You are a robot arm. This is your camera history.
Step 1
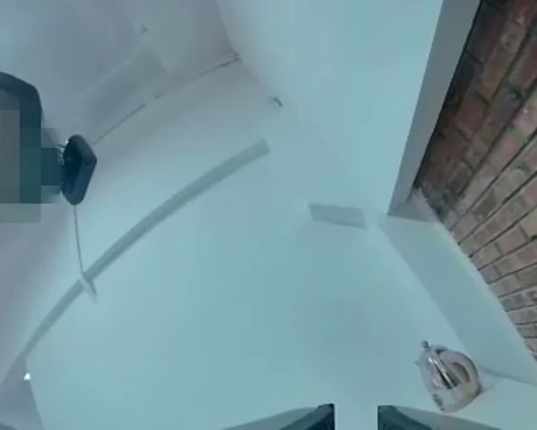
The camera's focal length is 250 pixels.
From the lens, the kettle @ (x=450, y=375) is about 43.7 cm away.
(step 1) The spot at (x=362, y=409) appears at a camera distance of 67.1 cm.
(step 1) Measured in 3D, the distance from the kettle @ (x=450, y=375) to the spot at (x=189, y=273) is 112.8 cm.
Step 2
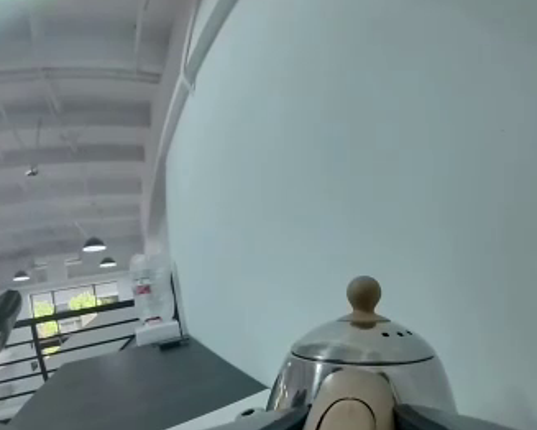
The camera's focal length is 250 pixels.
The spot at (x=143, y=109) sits 369.6 cm from the camera.
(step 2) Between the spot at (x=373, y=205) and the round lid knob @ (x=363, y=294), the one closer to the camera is the round lid knob @ (x=363, y=294).
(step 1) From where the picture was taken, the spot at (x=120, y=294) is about 126.1 cm away.
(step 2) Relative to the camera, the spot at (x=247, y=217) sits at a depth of 62.5 cm.
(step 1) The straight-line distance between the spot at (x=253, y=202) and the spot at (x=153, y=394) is 102.0 cm.
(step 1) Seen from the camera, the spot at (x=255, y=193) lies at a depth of 124.7 cm.
